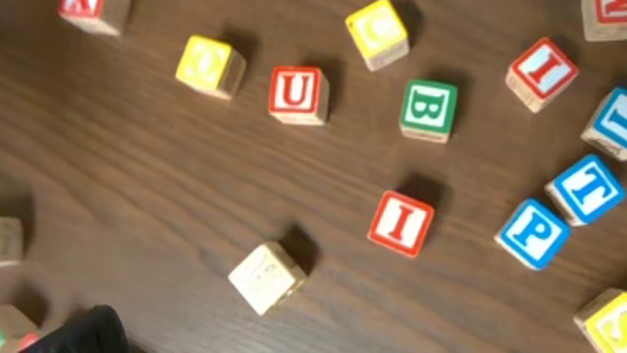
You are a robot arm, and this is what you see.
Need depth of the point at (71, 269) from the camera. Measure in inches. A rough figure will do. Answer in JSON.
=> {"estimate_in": 16}
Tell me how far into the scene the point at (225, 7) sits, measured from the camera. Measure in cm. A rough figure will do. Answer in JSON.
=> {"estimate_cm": 39}
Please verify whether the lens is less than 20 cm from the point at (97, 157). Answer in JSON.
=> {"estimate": false}
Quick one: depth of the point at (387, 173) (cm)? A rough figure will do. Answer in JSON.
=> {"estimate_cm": 35}
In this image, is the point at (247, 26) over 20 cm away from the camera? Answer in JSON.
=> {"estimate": true}
